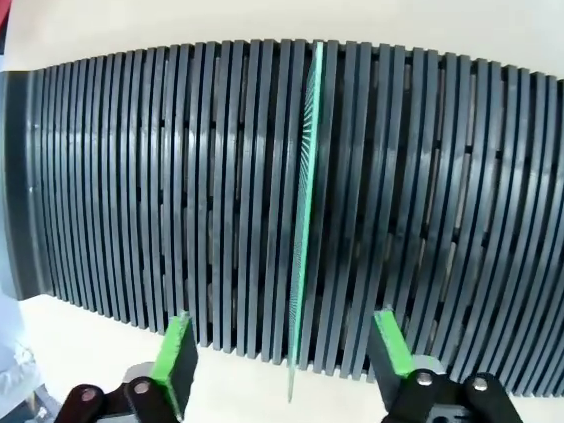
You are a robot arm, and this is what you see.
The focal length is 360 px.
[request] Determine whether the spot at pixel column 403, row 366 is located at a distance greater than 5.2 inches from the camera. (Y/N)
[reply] N
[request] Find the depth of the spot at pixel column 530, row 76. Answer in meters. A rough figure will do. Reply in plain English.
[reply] From where the picture was taken, the spot at pixel column 530, row 76 is about 0.14 meters away.
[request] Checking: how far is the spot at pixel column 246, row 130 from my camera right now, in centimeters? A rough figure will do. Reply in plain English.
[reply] The spot at pixel column 246, row 130 lies at roughly 18 centimeters from the camera.
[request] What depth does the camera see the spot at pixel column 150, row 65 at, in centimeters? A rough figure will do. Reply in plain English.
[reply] The spot at pixel column 150, row 65 sits 18 centimeters from the camera.
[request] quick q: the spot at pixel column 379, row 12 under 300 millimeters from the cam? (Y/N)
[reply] Y
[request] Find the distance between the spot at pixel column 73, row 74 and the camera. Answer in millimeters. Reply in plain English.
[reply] The spot at pixel column 73, row 74 appears at a camera distance of 198 millimeters.
